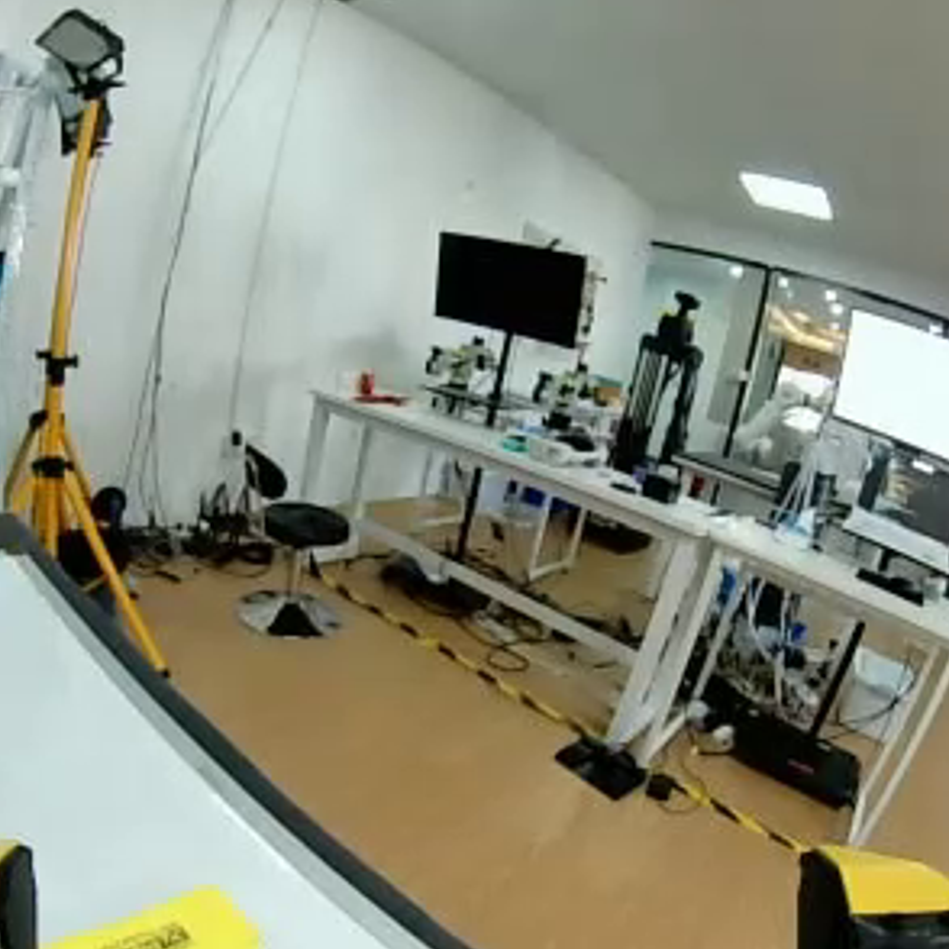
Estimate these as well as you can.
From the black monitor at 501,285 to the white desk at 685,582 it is 136 cm.
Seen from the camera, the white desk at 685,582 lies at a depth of 175 cm.
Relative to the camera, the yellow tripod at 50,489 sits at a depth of 176 cm.
